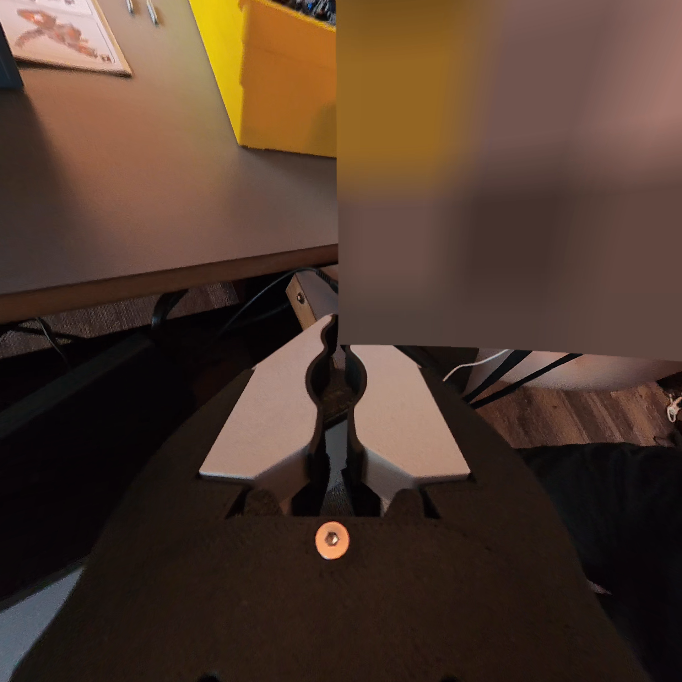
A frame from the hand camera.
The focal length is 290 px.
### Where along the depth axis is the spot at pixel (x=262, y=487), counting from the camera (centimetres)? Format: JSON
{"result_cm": 6.4}

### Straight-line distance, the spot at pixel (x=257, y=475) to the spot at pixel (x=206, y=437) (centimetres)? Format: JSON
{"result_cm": 1.9}

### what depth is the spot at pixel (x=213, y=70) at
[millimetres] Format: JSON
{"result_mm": 268}

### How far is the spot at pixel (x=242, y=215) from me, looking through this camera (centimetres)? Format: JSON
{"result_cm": 23.3}

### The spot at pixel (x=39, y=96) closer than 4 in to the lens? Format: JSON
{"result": false}

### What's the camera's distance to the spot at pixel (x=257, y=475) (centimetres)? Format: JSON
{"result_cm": 6.4}

